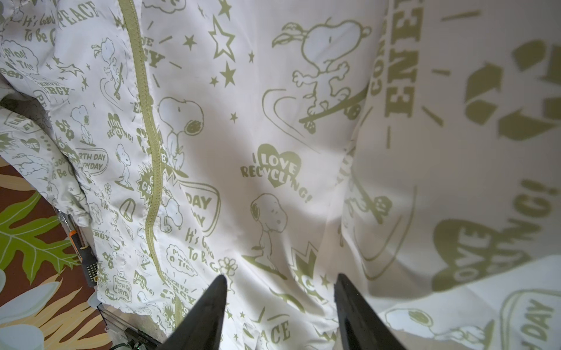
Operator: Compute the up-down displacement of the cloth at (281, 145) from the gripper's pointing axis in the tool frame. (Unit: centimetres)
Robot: up 4.3
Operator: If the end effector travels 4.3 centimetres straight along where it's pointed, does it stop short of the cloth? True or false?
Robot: True.
